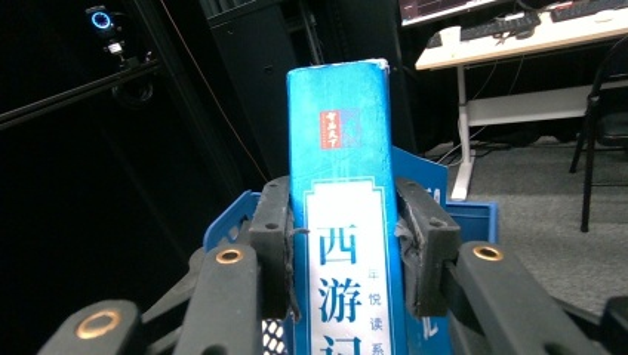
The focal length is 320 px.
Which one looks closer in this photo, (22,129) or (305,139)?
(305,139)

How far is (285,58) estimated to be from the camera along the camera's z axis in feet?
4.528

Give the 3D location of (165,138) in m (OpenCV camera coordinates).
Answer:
(-0.653, -0.171, 1.415)

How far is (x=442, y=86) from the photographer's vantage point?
5.954 ft

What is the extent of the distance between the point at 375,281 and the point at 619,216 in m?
1.725

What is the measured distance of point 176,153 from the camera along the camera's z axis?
146.7 cm

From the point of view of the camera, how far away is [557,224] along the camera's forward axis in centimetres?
134.6

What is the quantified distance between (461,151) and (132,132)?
1.805 m

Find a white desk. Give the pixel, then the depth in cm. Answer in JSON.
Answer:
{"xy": [519, 45], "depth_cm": 112.8}

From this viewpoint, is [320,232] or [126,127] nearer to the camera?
[320,232]

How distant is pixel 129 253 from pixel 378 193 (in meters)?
1.497

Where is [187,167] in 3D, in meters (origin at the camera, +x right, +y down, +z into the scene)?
(-0.596, -0.044, 1.522)

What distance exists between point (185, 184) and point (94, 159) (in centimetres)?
40.9

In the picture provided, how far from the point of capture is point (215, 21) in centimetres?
127.0

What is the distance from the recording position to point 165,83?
131.5 cm

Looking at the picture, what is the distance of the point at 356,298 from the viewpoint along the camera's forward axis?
0.275ft

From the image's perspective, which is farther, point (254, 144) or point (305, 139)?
point (254, 144)

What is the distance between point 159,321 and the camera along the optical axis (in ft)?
0.202
